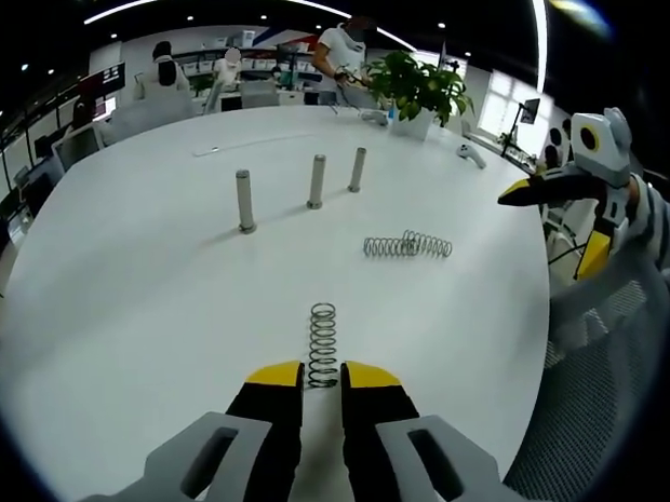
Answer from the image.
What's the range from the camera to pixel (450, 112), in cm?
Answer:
64.5 cm
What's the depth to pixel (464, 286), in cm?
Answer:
19.0 cm
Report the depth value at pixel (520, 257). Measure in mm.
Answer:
253 mm
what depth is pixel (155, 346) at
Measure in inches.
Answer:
4.1 in
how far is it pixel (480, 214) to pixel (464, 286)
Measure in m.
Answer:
0.208 m
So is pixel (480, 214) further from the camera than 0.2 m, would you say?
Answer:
Yes
